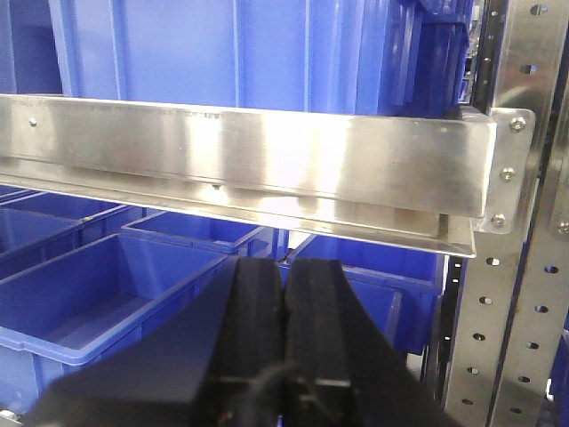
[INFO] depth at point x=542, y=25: 0.381 meters
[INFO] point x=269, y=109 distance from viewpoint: 0.373 meters
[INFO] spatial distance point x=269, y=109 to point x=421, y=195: 0.142 meters
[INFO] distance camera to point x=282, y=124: 0.368 meters
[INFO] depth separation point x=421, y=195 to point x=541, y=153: 0.082 meters
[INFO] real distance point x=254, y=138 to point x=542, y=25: 0.267 meters
